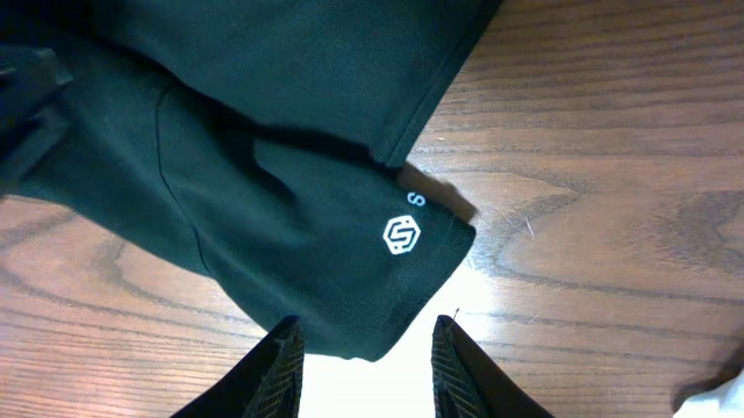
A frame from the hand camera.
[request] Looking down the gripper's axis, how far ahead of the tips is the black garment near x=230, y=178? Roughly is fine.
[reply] 11 cm
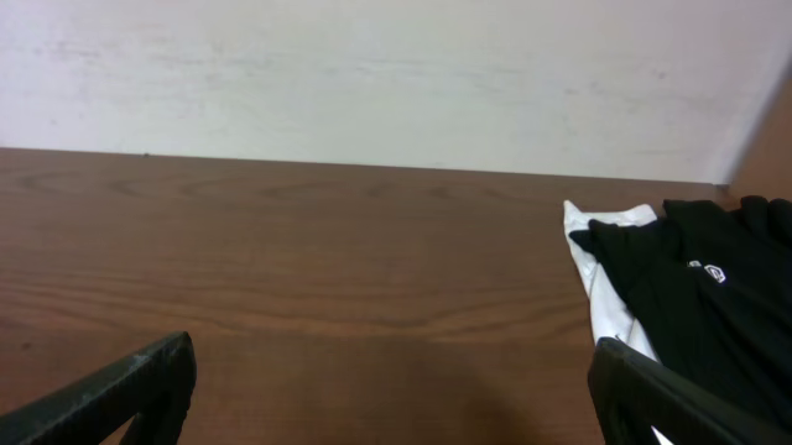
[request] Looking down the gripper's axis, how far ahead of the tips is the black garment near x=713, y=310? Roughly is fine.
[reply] 19 cm
